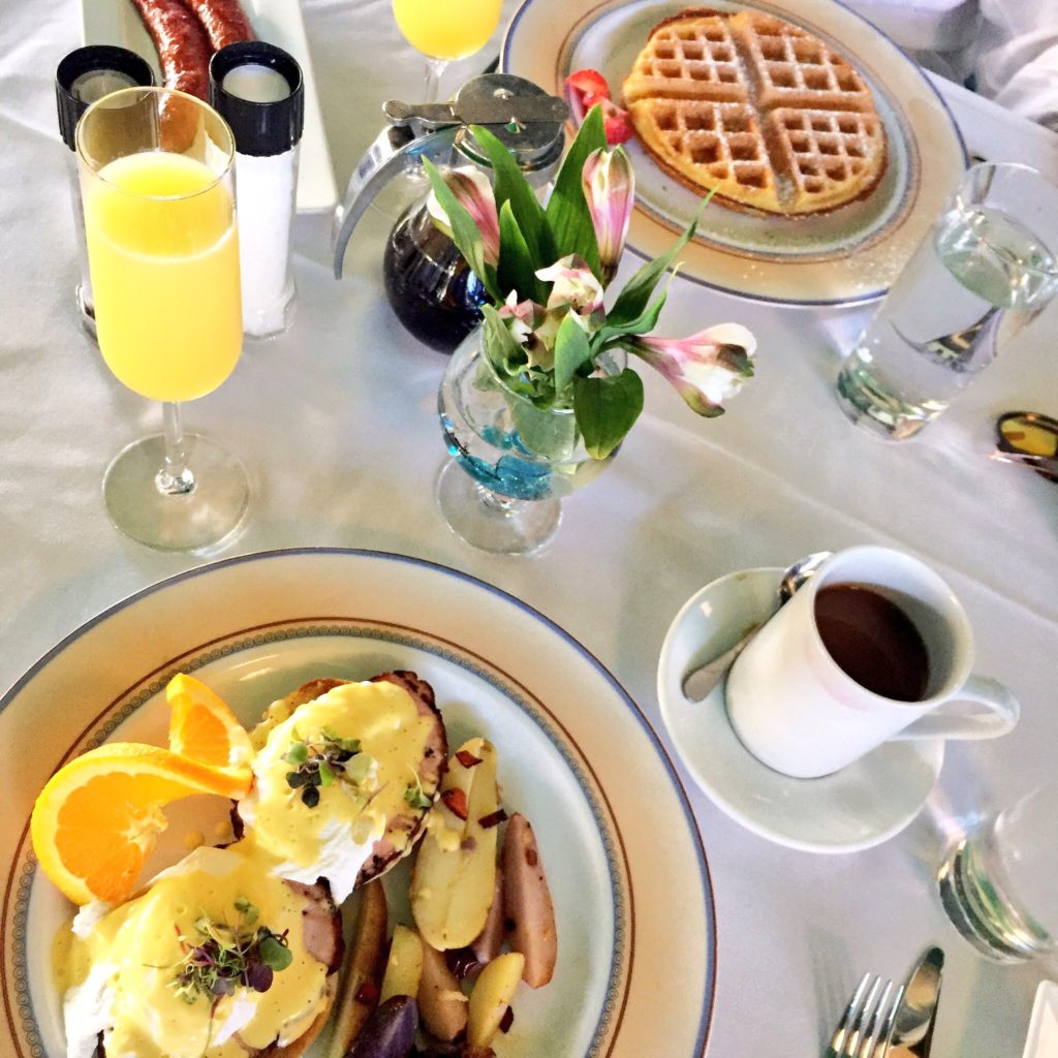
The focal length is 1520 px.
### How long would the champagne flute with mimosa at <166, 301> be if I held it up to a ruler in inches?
7.9

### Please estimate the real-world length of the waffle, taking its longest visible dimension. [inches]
6.5

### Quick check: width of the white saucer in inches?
5.5

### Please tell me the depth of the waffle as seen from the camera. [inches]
37.4

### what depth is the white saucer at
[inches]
27.6

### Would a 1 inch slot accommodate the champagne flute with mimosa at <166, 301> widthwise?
No.

